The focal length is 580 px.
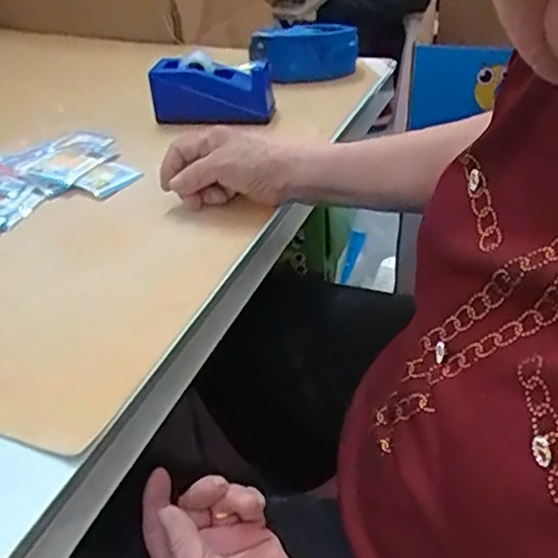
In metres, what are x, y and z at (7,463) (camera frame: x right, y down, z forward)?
(-0.163, 0.111, 0.352)

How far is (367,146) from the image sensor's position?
0.54 meters

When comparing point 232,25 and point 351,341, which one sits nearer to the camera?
point 351,341

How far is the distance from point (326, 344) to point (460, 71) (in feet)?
1.09

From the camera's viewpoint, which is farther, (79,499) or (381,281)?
(381,281)

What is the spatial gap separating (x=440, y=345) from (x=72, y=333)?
43.1 cm

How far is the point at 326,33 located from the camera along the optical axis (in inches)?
32.72

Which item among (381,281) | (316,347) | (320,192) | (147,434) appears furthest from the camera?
(381,281)

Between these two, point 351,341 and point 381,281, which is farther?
point 381,281

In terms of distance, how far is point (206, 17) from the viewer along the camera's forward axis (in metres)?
1.09

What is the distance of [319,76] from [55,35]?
64.0cm

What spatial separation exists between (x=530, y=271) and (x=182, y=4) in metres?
0.95

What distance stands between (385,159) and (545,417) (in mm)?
342

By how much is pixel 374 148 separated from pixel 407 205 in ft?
0.20

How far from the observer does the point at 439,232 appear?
35.6cm

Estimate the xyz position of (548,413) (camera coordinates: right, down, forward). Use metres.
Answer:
(0.109, 0.055, 0.237)

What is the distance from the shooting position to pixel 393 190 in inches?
21.17

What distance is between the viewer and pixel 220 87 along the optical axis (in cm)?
72.4

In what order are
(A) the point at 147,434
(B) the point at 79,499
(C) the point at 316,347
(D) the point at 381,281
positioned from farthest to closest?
(D) the point at 381,281 → (C) the point at 316,347 → (A) the point at 147,434 → (B) the point at 79,499

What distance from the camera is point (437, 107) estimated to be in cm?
64.0

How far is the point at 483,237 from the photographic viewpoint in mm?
310

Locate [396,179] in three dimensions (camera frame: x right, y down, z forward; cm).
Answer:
(10.8, -9.2, 53.7)

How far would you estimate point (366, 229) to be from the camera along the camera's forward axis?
1044 millimetres
